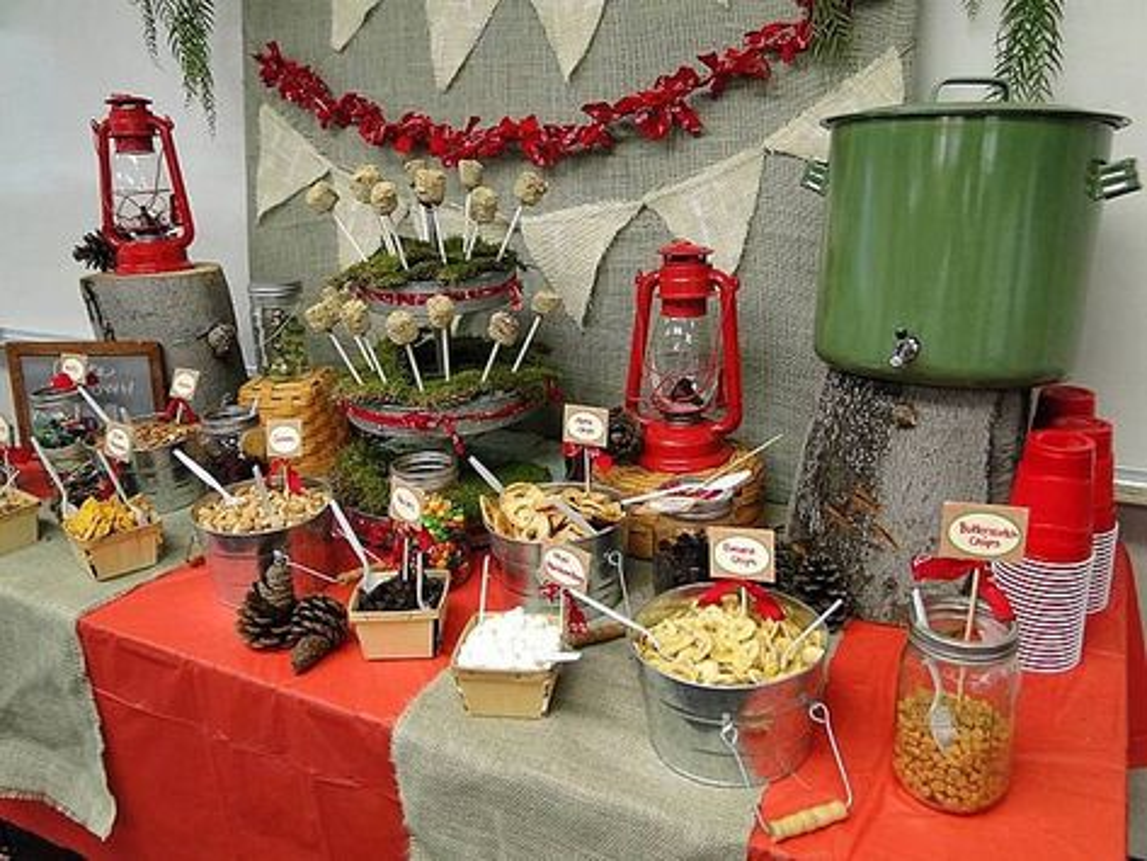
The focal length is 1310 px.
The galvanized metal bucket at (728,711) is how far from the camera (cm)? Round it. 109 cm
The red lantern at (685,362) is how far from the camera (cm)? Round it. 159 cm
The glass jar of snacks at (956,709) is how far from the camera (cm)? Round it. 107 cm
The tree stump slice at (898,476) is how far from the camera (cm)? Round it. 131 cm
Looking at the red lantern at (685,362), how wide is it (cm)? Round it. 13 cm
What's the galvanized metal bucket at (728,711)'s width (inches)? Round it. 7 in
